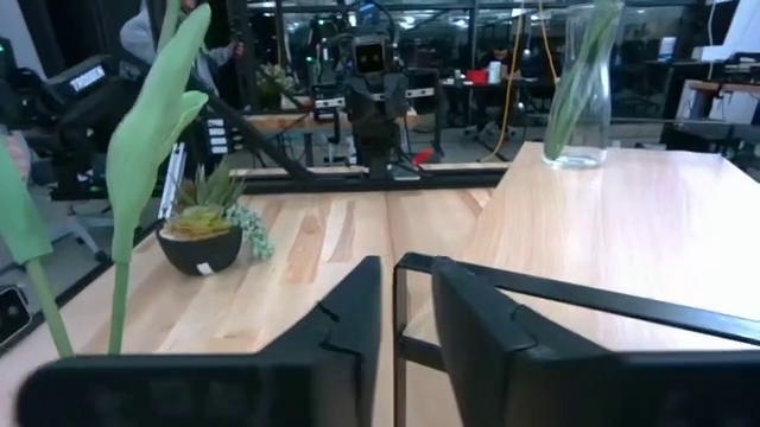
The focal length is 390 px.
Aligning the claw with the thin stem located at 54,320 in the gripper's frame takes 13.7 cm left and 3.7 cm down.
The forward offset of the thin stem located at 54,320 from the gripper's fingertips along the tool axis is 2.9 cm.
